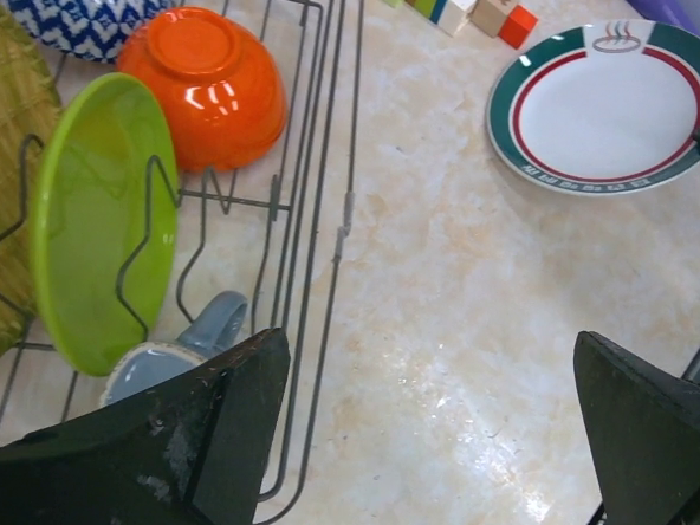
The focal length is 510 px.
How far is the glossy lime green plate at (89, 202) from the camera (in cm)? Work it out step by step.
True size ≈ 13.8 cm
Opposite edges: (99, 375), (107, 75)
Apparent size = √((107 - 99)² + (375 - 75)²) = 300 px
Depth = focal length · true size / apparent size = 510 · 13.8 / 300 = 23.5 cm
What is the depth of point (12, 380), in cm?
28.8
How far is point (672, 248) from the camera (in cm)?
47.9
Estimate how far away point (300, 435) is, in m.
0.325
